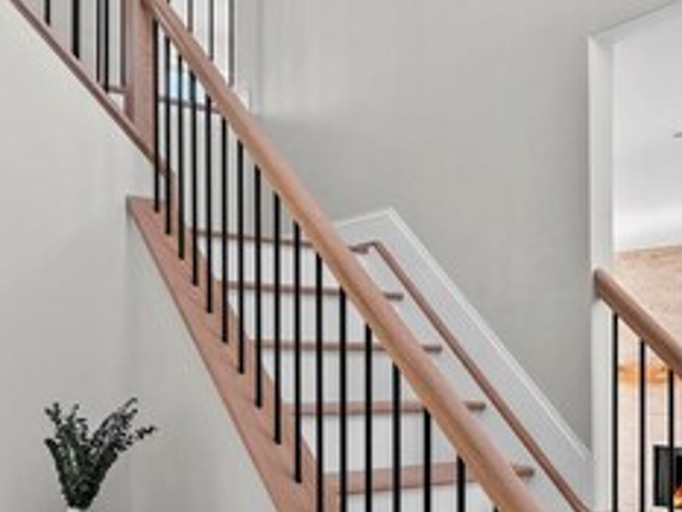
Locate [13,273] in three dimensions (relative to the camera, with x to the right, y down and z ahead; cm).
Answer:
(-105, 7, 288)

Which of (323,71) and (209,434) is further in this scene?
(323,71)

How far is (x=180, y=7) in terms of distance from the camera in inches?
249

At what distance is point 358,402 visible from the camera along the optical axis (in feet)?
9.83

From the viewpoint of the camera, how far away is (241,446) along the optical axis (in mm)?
2396

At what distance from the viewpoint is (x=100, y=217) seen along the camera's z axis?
308 centimetres

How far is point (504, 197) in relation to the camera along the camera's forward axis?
3.33 metres

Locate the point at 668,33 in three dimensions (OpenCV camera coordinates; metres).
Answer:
(1.07, -0.70, 2.98)

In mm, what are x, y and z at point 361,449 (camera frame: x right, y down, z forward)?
(68, 637, 2805)

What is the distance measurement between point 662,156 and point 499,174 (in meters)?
1.61

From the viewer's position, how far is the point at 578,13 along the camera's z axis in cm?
309

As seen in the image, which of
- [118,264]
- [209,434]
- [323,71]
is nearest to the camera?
[209,434]

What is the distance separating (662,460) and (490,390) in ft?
16.7

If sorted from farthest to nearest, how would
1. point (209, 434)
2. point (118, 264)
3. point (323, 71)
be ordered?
point (323, 71) > point (118, 264) > point (209, 434)

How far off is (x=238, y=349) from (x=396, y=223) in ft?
4.61

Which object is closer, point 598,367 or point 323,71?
point 598,367

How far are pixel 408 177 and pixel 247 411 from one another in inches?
65.4

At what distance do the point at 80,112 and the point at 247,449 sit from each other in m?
1.39

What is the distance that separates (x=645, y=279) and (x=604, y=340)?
5.11 m

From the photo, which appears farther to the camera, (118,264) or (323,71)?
(323,71)

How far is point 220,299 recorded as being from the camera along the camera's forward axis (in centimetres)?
268

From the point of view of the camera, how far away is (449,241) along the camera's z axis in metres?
3.56

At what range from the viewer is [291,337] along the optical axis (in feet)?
10.5
